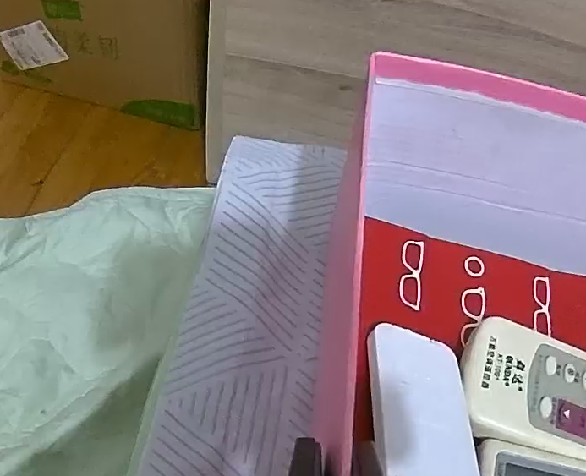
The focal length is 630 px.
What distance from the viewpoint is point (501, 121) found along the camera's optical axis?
249 millimetres

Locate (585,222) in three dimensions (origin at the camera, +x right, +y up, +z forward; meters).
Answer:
(0.139, 0.010, 0.278)

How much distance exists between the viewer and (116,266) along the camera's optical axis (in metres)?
0.691

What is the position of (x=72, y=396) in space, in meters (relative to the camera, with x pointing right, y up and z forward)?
(-0.219, -0.150, 0.580)

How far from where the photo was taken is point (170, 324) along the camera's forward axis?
642 millimetres

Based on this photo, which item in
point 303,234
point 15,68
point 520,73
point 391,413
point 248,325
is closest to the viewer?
point 391,413

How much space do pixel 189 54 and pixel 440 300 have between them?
59.9 centimetres

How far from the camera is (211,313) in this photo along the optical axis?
27.0 centimetres

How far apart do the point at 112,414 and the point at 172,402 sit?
372 mm

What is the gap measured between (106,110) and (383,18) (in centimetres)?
46.6

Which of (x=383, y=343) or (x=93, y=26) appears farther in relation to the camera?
(x=93, y=26)

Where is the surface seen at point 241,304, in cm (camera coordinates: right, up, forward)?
(-2.3, -2.9, 27.4)

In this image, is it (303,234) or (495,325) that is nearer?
(495,325)

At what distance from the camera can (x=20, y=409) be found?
56.3 cm

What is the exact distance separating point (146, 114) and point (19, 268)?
31.0 centimetres

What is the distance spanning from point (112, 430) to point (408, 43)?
0.483 m

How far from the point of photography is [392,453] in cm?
19.3

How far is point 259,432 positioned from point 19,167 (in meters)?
0.708

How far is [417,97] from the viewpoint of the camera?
0.247 m

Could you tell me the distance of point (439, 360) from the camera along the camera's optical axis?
23.4 centimetres

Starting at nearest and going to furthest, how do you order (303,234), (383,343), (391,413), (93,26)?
(391,413), (383,343), (303,234), (93,26)

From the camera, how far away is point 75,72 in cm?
84.9

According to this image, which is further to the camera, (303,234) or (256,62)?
(256,62)
